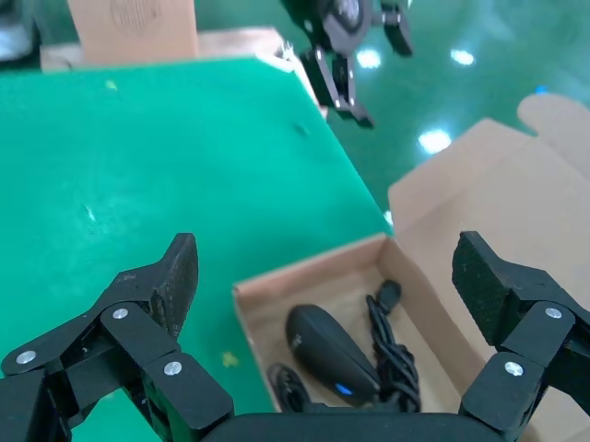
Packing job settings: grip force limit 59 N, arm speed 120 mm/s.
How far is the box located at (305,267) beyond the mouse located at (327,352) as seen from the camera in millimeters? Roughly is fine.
approximately 71 mm

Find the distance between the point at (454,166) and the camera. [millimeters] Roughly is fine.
approximately 422 mm

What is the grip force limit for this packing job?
The grip force limit is 59 N.

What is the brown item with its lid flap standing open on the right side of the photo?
A cardboard box

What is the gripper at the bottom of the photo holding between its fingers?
The gripper isn't clearly holding anything; its fingers are spread apart.

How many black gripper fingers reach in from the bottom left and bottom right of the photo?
Two fingers

